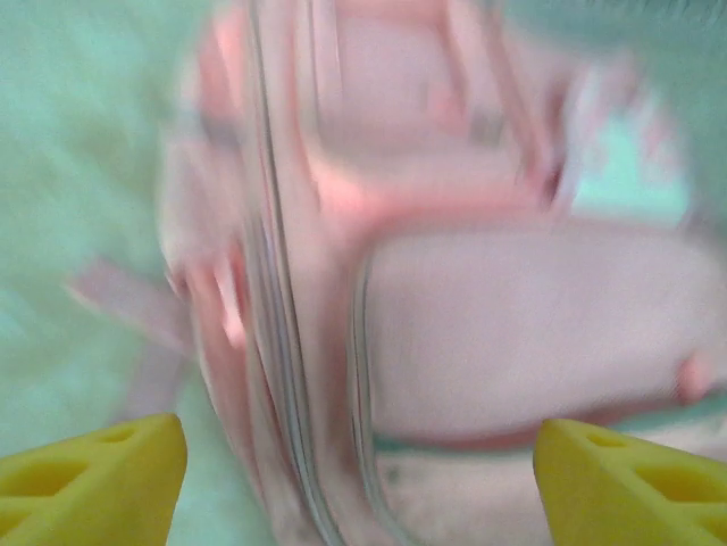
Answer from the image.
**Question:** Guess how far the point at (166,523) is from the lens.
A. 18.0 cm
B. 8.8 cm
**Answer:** B.

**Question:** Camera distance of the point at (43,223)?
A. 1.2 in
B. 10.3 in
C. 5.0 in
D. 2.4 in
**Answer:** B.

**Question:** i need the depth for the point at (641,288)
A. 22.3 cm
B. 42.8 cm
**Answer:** A.

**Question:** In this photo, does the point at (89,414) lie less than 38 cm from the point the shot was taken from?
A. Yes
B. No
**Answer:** A.

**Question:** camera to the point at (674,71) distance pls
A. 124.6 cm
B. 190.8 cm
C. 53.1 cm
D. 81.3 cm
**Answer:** C.

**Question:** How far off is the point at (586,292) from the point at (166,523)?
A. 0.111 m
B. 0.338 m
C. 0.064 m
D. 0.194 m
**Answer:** D.

